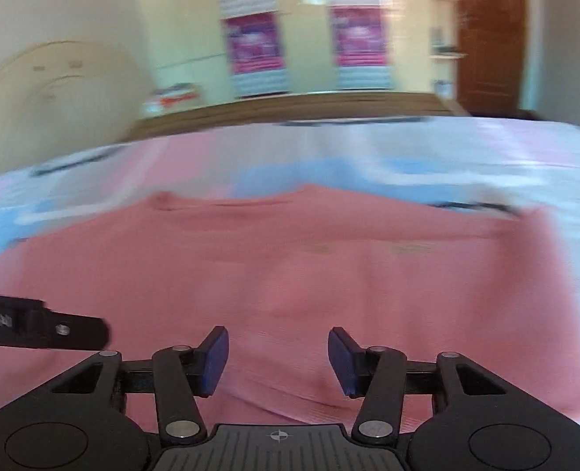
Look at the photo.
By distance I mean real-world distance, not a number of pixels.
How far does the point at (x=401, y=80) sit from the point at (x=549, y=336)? 253.8 centimetres
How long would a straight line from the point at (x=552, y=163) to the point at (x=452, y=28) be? 285.6 centimetres
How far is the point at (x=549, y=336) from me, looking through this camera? 17.1 centimetres
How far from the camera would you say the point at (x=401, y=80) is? 225.0 centimetres
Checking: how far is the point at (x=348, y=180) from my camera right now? 35.5 centimetres
